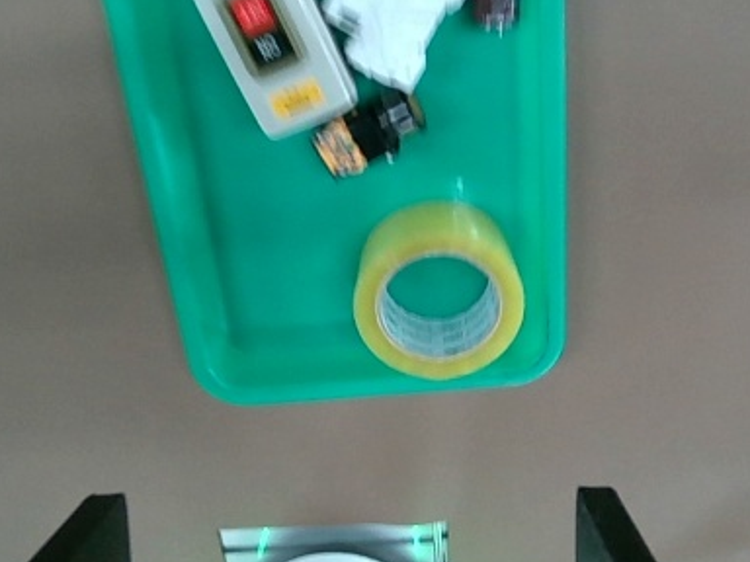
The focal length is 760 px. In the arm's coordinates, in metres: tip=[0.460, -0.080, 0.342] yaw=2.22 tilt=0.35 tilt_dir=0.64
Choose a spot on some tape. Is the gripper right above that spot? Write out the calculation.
Tape: pixel (434, 348)
Where the gripper would land: (388, 96)
Error right in the picture: about 0.027 m
Error up in the picture: about -0.174 m
Picture right, in the arm's axes = (cos(yaw), sin(yaw)) = (cos(2.22), sin(2.22)) = (-0.605, 0.797)
Picture up, in the arm's axes = (-sin(yaw), cos(yaw)) = (-0.797, -0.605)
Move = error right * picture right + error up * picture up = 0.027 * (-0.605, 0.797) + (-0.174) * (-0.797, -0.605) = (0.122, 0.127) m
Target = tip + move = (0.460, -0.080) + (0.122, 0.127) = (0.582, 0.047) m
Length of the move = sqrt(0.122^2 + 0.127^2) = 0.176 m
Lined up (within 0.02 m)? 0.176 >= 0.02, so no
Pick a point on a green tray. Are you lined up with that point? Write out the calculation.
Green tray: pixel (262, 235)
Where the gripper would land: (388, 96)
Error right in the picture: about -0.090 m
Error up in the picture: about -0.105 m
Picture right, in the arm's axes = (cos(yaw), sin(yaw)) = (cos(2.22), sin(2.22)) = (-0.605, 0.797)
Picture up, in the arm's axes = (-sin(yaw), cos(yaw)) = (-0.797, -0.605)
Move = error right * picture right + error up * picture up = -0.090 * (-0.605, 0.797) + (-0.105) * (-0.797, -0.605) = (0.138, -0.008) m
Target = tip + move = (0.460, -0.080) + (0.138, -0.008) = (0.598, -0.088) m
Length of the move = sqrt(0.138^2 + (-0.008)^2) = 0.138 m
Lined up (within 0.02 m)? 0.138 >= 0.02, so no
